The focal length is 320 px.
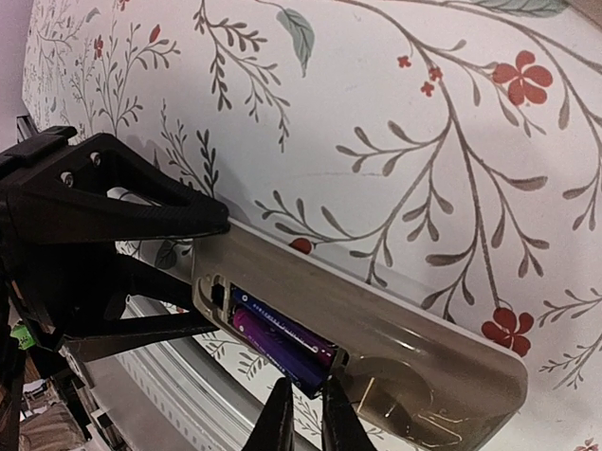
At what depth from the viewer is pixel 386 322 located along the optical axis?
8.8 cm

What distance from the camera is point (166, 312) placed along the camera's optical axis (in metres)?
0.198

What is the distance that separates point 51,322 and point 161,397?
0.576 feet

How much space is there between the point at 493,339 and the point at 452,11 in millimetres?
98

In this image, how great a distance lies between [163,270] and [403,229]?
143 mm

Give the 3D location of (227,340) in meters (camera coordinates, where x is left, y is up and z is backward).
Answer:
(0.039, -0.061, -0.161)

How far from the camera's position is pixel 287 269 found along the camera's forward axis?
104 millimetres

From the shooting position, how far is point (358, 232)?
0.103 m

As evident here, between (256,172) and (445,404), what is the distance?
0.102 m

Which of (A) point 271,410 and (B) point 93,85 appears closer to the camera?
(A) point 271,410

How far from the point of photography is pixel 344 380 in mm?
92

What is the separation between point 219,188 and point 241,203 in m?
0.014

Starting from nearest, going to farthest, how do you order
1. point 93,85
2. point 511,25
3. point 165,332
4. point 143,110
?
1. point 511,25
2. point 165,332
3. point 143,110
4. point 93,85

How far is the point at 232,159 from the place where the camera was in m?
0.126

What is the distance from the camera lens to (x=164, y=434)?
0.291 meters

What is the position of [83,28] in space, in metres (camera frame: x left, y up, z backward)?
(0.175, 0.158, -0.186)

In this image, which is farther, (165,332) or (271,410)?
(165,332)

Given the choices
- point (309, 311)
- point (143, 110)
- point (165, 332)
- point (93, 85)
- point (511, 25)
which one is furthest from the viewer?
point (93, 85)

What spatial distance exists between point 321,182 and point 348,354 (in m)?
0.056

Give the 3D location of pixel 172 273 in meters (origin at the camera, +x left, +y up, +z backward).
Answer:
(0.074, -0.027, -0.174)

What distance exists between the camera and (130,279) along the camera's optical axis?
0.159 metres

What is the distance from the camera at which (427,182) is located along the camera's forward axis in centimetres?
8.7

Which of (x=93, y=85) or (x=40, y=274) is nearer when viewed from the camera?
(x=40, y=274)
